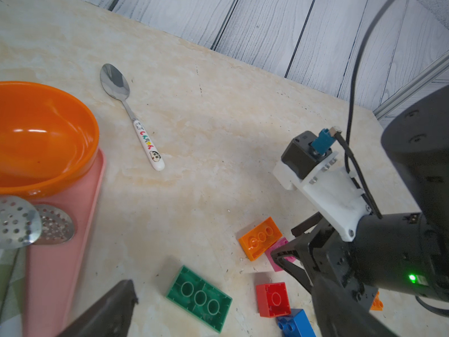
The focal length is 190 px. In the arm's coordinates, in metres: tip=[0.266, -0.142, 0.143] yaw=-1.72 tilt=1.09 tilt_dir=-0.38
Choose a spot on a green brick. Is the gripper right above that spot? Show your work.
Green brick: pixel (191, 293)
Going straight down, the gripper lands at: (171, 297)
Error right in the image: about 0.019 m
Error up in the image: about 0.004 m
Image right, in the arm's axes = (cos(yaw), sin(yaw)) = (cos(-1.72), sin(-1.72)) = (-0.149, -0.989)
Image up, in the arm's axes = (-sin(yaw), cos(yaw)) = (0.989, -0.149)
Move = error right * image right + error up * image up = 0.019 * (-0.149, -0.989) + 0.004 * (0.989, -0.149) = (0.001, -0.019) m
Goal = tip + move = (0.266, -0.142) + (0.001, -0.019) = (0.267, -0.161) m
Length of the move = sqrt(0.001^2 + (-0.019)^2) = 0.019 m
Lined up (within 0.02 m)? 0.019 < 0.02, so yes
